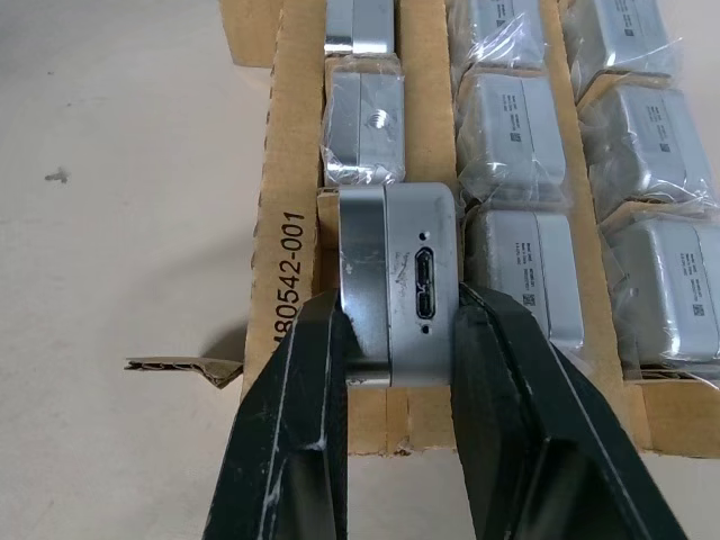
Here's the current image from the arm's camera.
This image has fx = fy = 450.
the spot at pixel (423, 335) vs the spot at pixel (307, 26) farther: The spot at pixel (307, 26).
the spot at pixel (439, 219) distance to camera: 90 mm.
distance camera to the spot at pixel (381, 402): 111 mm.
